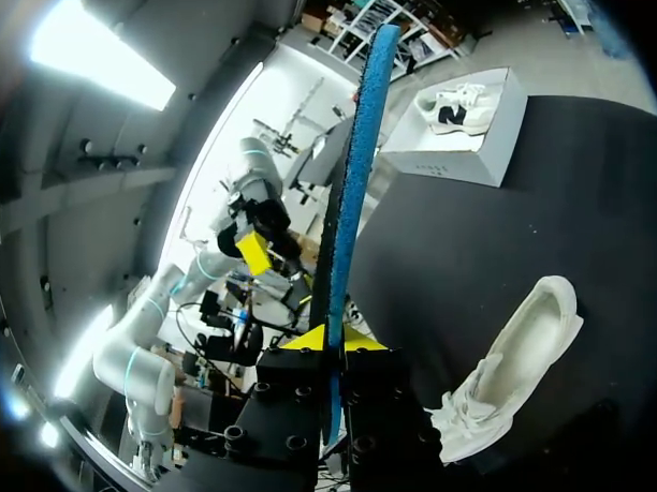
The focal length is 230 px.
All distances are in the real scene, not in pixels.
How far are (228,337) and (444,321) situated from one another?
2.854 metres

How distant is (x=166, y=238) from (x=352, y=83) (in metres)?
5.261

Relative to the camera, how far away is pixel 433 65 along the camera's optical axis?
2499 millimetres

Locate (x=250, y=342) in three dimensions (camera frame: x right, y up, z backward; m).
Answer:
(-0.955, -1.175, -2.484)

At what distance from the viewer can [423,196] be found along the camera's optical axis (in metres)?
0.536

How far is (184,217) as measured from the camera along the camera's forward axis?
1.722 m

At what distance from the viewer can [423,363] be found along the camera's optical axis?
1.115ft

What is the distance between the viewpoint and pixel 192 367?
139.85 inches

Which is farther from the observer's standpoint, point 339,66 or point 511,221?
point 339,66

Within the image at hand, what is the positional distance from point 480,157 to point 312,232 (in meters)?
3.371

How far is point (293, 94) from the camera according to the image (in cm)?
384.3

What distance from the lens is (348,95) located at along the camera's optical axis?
4125 mm

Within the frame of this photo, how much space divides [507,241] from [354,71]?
5183mm

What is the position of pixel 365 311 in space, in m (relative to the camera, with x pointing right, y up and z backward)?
(0.092, -0.165, -0.551)

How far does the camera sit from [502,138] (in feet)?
0.995

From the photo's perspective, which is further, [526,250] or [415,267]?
[415,267]

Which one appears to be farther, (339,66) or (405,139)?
(339,66)
